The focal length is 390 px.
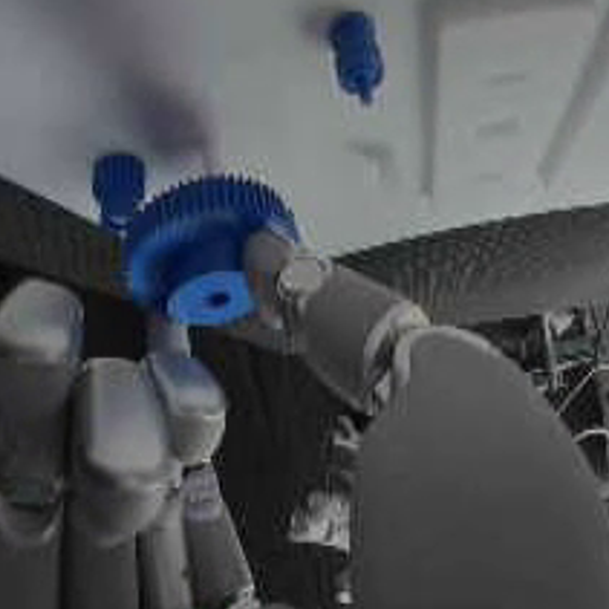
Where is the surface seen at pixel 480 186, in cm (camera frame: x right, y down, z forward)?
(9.4, -5.3, 19.9)

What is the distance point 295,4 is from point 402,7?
1.20 inches

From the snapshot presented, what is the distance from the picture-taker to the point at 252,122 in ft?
0.470

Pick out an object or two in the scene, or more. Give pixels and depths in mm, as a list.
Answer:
- small blue peg [353,53]: 103 mm
- blue gear [212,249]: 120 mm

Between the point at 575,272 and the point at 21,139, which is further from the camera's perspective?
the point at 575,272

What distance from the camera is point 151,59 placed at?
10.6 centimetres

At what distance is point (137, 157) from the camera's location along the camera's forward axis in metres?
0.146

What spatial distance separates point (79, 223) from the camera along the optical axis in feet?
0.606

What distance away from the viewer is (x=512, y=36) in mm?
105

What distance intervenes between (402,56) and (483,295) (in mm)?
376

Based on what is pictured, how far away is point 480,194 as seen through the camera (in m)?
0.211

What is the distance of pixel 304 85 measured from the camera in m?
0.130

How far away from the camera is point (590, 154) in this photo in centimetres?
16.9

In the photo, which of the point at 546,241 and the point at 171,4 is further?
the point at 546,241

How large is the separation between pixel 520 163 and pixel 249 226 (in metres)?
0.143

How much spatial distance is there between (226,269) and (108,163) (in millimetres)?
66

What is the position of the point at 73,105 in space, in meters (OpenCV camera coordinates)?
(-0.075, -0.057, 0.112)
